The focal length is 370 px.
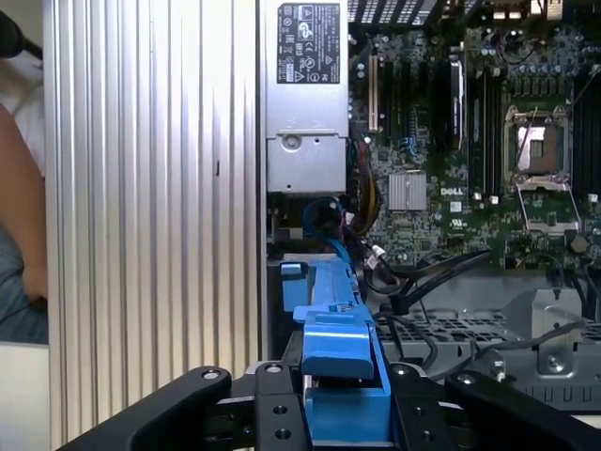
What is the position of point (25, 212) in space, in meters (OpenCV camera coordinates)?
(-0.425, -0.026, 0.567)

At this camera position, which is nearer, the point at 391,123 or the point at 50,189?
the point at 391,123

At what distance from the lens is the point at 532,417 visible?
88mm

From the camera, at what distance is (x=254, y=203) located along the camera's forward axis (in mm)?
463

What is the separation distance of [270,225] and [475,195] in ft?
0.813

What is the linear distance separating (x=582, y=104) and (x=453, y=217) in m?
0.199

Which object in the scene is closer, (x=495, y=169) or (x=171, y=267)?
(x=495, y=169)

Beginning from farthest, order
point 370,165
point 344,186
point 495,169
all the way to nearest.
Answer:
point 495,169, point 370,165, point 344,186

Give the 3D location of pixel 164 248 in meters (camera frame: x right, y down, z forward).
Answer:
(-0.171, 0.024, 0.463)

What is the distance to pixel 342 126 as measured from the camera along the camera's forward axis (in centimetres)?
29.3

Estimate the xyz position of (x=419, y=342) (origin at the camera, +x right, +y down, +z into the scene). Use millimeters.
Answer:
(118, 113, 369)

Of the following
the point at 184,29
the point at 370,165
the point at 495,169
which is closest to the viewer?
the point at 370,165

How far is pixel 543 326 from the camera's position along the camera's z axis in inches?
14.22

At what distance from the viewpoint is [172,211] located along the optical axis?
0.464m

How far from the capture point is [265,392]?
0.095 m

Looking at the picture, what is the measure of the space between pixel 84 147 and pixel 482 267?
51.6 centimetres

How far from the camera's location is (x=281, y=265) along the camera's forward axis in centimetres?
30.7

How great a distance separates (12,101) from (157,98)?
309mm

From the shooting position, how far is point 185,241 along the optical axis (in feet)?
1.524

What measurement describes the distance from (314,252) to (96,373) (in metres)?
0.337

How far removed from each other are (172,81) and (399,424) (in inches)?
18.75

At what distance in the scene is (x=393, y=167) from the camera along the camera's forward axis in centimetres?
43.7

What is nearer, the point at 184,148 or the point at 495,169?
the point at 495,169
